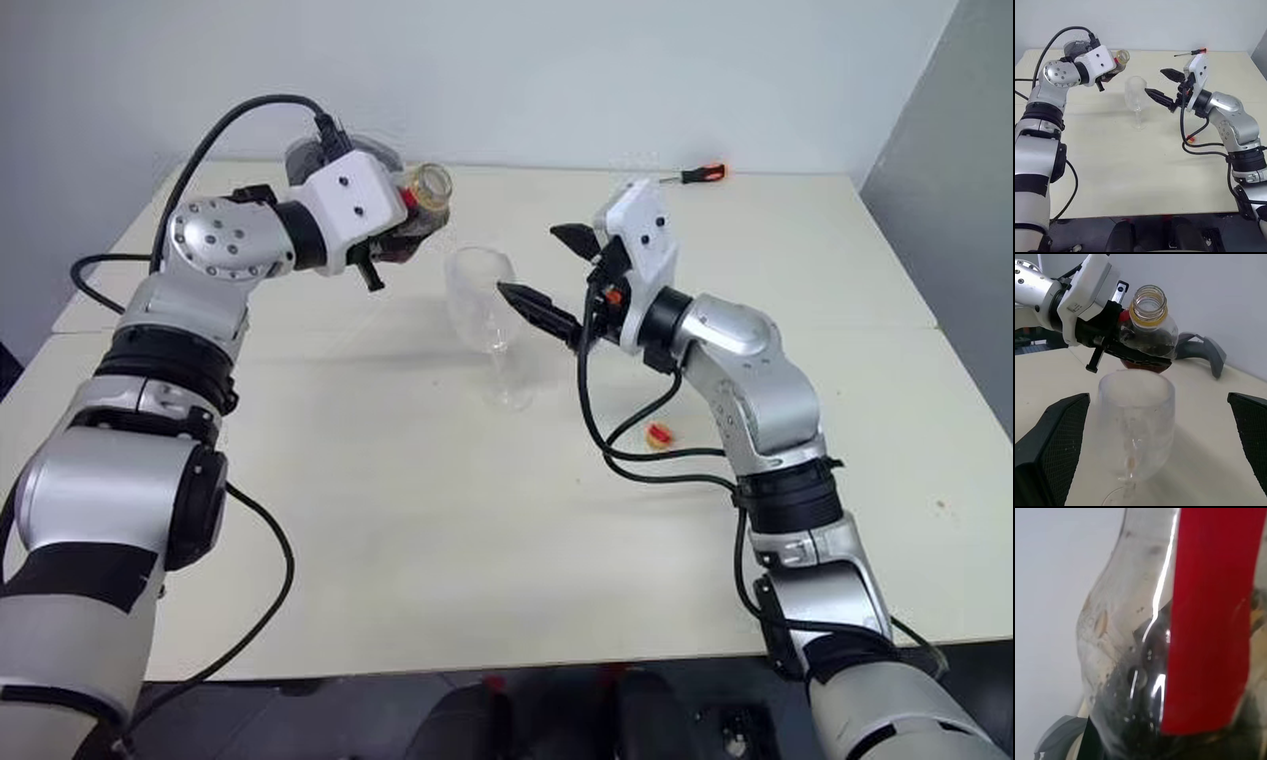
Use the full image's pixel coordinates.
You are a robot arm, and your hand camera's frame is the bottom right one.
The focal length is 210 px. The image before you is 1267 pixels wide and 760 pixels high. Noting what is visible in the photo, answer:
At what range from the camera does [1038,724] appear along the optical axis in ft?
1.482

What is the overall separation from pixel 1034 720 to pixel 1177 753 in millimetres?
481

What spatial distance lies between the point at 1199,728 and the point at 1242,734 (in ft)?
0.088

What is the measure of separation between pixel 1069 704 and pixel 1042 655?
134 millimetres

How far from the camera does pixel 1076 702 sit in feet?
1.648

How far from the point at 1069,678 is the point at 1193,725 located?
0.449m

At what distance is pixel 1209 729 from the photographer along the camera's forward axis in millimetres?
80

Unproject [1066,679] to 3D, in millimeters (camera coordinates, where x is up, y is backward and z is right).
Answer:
(-107, -488, -175)

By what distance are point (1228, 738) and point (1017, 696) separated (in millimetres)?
480

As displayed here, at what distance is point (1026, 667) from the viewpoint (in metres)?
0.448

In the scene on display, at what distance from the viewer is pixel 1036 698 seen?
0.454 m

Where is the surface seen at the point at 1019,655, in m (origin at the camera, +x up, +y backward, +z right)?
(-0.045, -0.442, -0.258)

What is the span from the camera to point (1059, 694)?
481 mm

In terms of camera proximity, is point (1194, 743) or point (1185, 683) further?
point (1185, 683)

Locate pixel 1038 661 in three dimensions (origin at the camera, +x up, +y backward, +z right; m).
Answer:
(-0.061, -0.461, -0.227)

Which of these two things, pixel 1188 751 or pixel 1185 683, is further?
pixel 1185 683

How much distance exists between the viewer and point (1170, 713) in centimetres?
11.2

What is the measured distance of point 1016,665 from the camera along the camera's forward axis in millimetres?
438

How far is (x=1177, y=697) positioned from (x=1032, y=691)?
426 millimetres

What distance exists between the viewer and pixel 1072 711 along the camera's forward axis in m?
0.494
